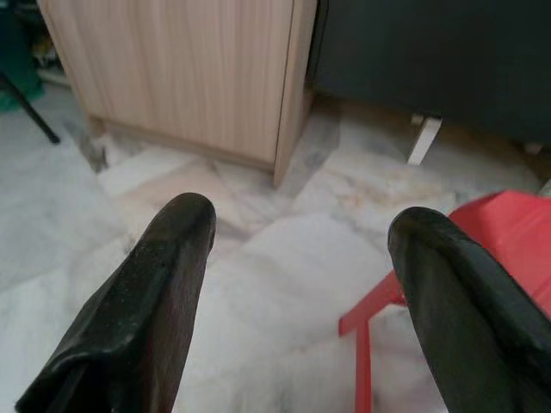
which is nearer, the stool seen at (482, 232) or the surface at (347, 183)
The stool seen at (482, 232), it seems.

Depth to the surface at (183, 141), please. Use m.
About 0.910 m.

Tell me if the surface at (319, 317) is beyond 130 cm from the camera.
Nope

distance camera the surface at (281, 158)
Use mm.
Roughly 864 mm.

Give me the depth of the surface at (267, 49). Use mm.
Around 668 mm.

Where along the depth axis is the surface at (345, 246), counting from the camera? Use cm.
82.9 cm.

